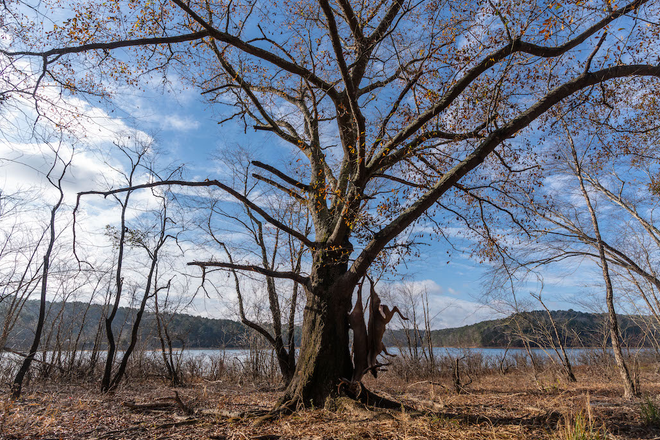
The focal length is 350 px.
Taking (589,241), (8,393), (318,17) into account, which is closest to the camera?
(318,17)

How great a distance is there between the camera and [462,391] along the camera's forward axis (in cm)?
916

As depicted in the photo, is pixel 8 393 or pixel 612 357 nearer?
pixel 8 393

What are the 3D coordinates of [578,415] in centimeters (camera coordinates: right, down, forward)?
(209, 164, 293)

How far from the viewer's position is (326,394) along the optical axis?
5.13 m

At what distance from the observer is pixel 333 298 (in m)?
5.46

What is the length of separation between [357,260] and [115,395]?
789 centimetres

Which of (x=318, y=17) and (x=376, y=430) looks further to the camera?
(x=318, y=17)

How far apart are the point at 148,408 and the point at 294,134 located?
19.7 ft

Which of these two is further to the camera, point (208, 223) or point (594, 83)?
point (208, 223)

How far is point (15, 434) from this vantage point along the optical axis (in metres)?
4.87

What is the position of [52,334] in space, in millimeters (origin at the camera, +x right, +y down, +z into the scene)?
(-12415, 5115, 15482)

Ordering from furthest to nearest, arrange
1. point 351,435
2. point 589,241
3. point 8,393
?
point 589,241 > point 8,393 > point 351,435

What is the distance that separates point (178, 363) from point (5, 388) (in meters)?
5.47

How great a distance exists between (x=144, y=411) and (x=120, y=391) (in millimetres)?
4740

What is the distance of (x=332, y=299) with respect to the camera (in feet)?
17.9

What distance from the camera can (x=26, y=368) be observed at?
27.4 feet

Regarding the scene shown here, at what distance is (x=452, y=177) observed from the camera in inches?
191

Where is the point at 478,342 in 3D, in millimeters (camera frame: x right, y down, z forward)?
(13492, 11109, 31603)

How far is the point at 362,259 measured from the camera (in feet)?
17.2

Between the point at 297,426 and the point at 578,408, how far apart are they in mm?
3115

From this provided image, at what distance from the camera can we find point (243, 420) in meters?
4.76

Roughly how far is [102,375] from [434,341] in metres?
15.0
